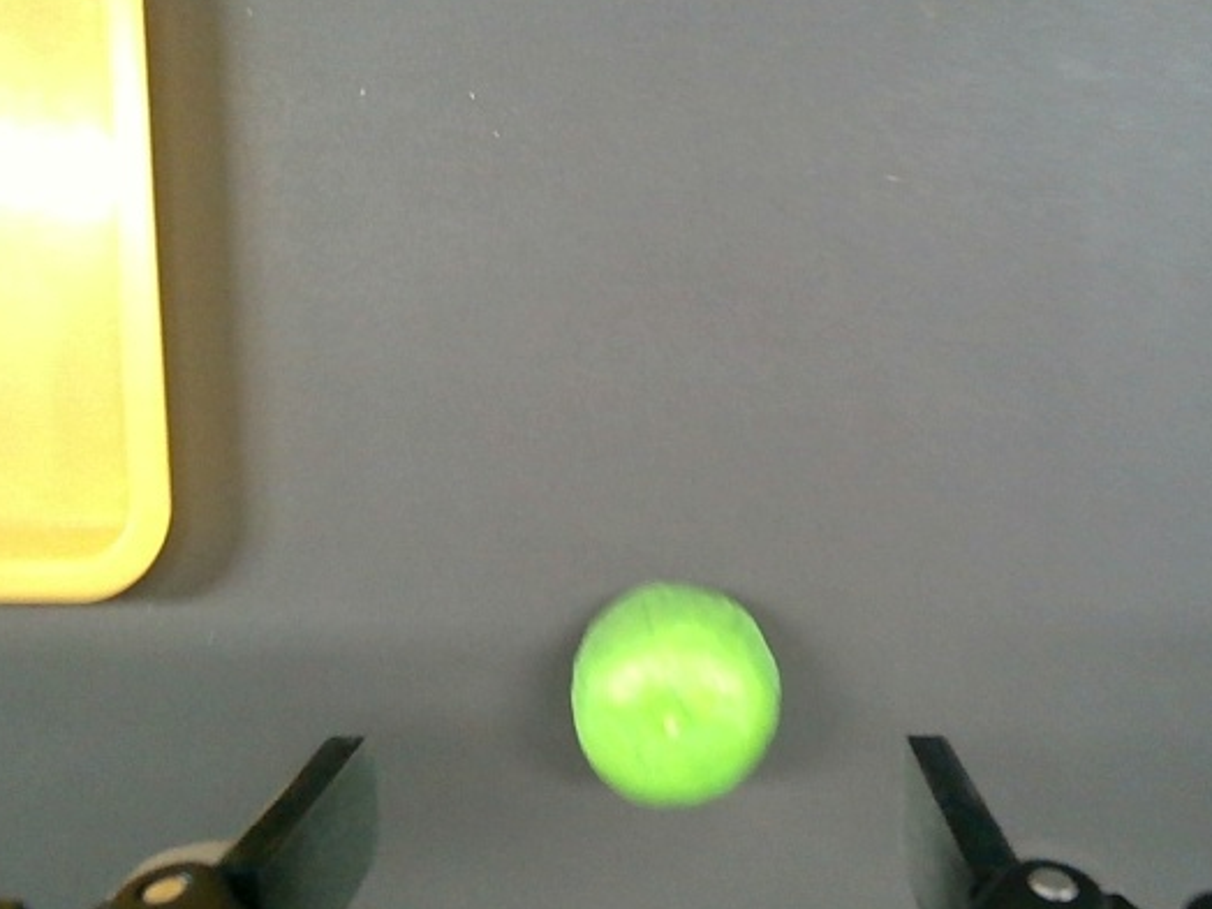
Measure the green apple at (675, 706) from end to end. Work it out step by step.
Physical span ≈ 8.0 cm
Endpoints: (675, 584), (675, 806)
Apparent span = 806 - 584 = 222 px
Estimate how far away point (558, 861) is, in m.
0.367
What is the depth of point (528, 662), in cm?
36.0
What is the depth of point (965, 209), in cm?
34.2
